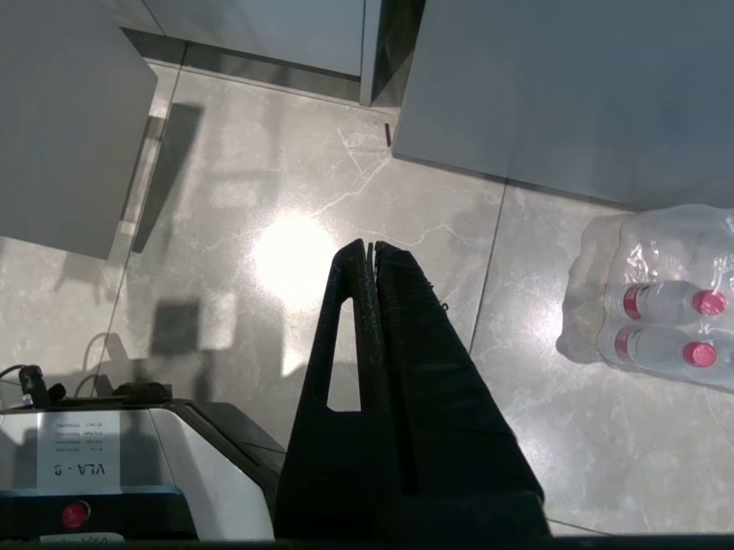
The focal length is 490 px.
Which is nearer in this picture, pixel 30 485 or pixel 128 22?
pixel 30 485

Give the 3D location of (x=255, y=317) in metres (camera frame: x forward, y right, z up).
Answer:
(0.745, -0.171, -0.065)

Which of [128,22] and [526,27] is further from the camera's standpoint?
[128,22]

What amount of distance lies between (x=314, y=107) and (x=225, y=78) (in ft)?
0.49

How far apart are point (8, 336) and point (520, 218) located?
0.81 m

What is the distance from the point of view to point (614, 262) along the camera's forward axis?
74.5cm

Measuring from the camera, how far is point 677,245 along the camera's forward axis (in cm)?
64.3

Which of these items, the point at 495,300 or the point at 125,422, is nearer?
the point at 125,422

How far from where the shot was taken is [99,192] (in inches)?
23.68

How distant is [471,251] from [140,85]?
0.52 m

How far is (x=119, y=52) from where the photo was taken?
57.7 cm

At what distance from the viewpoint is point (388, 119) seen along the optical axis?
0.77m

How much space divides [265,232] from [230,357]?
0.650 feet

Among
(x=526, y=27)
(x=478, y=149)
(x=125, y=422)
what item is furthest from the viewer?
(x=478, y=149)

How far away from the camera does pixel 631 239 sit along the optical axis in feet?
2.40

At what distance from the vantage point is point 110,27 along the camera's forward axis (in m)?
0.55

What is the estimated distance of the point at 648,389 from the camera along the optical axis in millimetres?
749

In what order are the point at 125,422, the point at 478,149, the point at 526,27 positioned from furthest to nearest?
the point at 478,149 → the point at 125,422 → the point at 526,27

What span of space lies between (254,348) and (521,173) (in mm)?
467

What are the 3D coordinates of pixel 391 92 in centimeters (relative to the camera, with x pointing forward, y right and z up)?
(75.8, 3.5, 28.0)

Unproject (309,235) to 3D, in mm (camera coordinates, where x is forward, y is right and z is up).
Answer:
(755, -90, 60)

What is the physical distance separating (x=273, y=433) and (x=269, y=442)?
0.59 inches

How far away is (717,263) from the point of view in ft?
1.99
